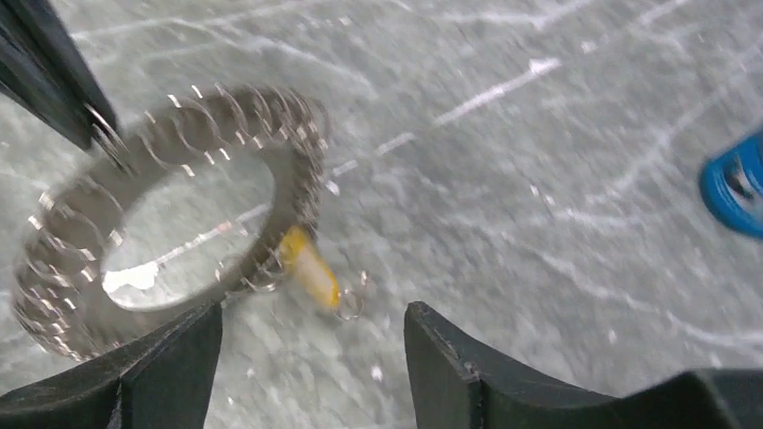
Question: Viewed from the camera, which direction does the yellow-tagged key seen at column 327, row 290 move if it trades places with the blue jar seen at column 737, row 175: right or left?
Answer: Right.

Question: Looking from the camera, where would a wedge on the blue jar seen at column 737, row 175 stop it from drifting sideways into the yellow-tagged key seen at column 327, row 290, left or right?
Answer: Left.

